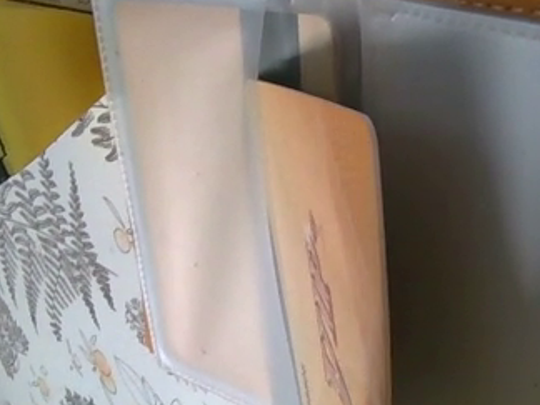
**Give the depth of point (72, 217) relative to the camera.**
Around 224 mm.

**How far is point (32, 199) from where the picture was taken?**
Close to 246 mm.

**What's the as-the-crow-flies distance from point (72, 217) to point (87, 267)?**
Straight line: 17 mm.

